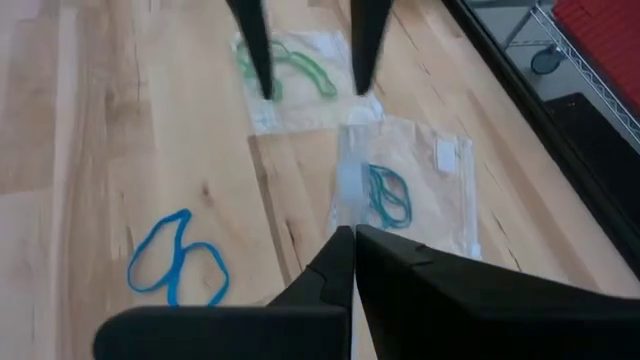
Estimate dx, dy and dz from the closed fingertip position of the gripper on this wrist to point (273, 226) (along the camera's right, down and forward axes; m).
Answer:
(-0.056, 0.023, 0.194)

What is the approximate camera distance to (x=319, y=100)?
0.382 m

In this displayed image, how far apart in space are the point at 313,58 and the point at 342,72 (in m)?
0.042

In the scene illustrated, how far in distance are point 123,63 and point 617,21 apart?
1408 mm

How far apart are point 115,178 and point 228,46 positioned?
20.8 cm

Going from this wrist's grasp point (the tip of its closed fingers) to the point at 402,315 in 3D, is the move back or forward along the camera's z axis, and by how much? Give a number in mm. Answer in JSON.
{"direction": "back", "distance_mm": 54}

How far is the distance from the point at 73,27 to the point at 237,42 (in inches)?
7.44

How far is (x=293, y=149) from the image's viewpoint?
345 mm

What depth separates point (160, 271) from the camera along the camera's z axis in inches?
10.59

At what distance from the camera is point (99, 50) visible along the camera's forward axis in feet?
1.206

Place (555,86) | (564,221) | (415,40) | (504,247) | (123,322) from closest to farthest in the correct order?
(123,322) → (504,247) → (564,221) → (415,40) → (555,86)

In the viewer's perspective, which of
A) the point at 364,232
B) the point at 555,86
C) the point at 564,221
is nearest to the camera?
the point at 364,232

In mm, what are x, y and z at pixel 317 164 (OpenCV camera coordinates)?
(-5, -18, 341)

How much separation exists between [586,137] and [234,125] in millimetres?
693

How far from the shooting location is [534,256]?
0.332 m

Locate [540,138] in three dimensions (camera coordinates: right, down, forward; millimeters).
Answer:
(281, -56, 412)

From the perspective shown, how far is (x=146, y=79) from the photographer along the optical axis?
359mm

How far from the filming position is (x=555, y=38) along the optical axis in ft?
3.975

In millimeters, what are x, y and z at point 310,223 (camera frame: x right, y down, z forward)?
(-11, 40, 310)

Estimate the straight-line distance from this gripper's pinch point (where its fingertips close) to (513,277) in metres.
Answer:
0.058

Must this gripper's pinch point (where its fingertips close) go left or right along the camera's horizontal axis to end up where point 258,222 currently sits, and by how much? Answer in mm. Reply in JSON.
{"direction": "left", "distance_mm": 70}

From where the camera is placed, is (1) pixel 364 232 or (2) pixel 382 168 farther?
(2) pixel 382 168

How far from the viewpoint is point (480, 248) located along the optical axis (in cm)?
32.6

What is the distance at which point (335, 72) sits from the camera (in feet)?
1.339

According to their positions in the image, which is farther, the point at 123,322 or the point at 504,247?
the point at 504,247

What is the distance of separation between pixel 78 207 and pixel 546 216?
47.2 centimetres

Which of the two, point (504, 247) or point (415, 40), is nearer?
point (504, 247)
